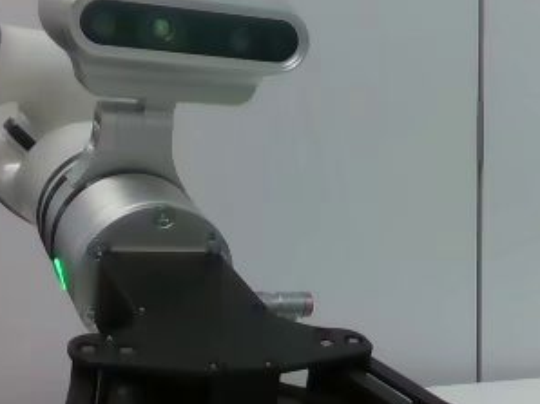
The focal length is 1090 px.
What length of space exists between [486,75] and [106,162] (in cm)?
43.3

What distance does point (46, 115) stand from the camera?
52.8 cm

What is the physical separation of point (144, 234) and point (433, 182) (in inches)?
17.10

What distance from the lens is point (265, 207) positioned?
32.35 inches

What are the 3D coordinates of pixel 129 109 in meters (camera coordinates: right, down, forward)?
(-0.056, -0.037, 0.448)

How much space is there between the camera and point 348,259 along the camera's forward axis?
83.2cm

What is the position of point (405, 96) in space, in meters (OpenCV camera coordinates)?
(0.100, -0.079, 0.812)

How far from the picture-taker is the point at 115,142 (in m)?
0.45

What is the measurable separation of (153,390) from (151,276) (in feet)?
0.21

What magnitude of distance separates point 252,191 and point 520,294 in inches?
8.83

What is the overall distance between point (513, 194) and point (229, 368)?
524 mm

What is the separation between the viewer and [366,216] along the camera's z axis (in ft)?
2.71

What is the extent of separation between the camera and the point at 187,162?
0.81 meters

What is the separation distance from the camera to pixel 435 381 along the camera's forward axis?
850 mm

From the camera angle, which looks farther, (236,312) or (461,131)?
(461,131)

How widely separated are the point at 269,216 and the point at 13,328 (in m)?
0.20

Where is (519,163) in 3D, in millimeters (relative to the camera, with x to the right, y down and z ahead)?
(190, -29, 826)

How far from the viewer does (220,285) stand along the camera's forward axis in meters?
0.41

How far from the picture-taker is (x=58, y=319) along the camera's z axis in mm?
831

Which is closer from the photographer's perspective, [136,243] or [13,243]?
[136,243]

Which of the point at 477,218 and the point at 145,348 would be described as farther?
the point at 477,218
